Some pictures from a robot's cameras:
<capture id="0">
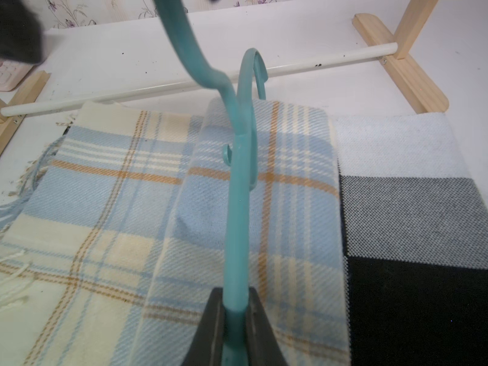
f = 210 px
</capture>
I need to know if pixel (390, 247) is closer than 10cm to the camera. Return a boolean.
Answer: False
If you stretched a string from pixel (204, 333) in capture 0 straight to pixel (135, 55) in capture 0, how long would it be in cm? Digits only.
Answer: 44.8
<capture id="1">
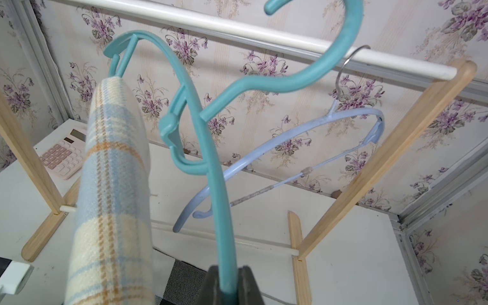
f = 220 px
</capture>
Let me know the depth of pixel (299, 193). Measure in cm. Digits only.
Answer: 69.5
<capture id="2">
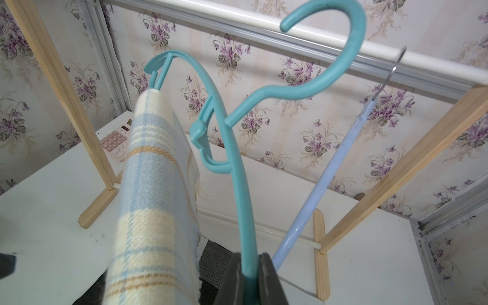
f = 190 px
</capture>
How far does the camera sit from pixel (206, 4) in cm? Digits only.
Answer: 21.7
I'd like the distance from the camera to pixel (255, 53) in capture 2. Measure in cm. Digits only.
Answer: 52.9
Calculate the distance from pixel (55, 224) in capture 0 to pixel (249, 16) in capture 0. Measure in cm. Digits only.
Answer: 45.1
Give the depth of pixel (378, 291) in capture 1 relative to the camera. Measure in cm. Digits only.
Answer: 53.9
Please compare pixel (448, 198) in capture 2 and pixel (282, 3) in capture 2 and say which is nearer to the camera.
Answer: pixel (282, 3) in capture 2
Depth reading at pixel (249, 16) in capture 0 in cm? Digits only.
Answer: 40.4
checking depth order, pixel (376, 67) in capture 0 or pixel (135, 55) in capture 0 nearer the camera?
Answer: pixel (376, 67) in capture 0
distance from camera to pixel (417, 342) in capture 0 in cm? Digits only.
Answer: 15.1
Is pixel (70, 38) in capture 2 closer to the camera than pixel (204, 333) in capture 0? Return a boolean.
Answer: False
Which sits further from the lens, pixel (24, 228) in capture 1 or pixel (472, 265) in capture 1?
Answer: pixel (472, 265) in capture 1
